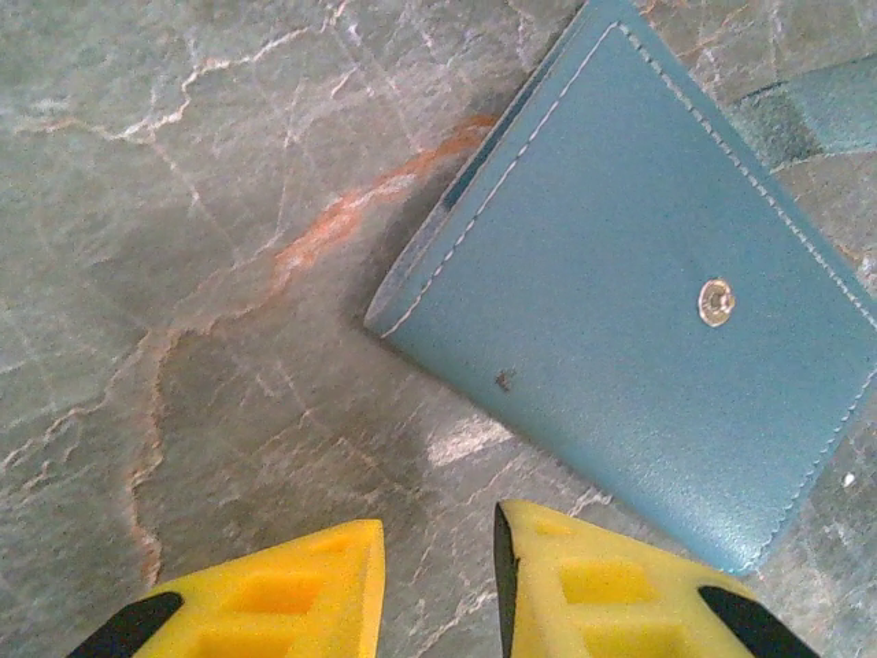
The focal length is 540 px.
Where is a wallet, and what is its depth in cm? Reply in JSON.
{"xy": [613, 280], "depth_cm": 9.6}
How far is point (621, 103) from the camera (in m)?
0.09
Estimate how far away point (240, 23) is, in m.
0.09
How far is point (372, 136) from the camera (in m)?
0.10
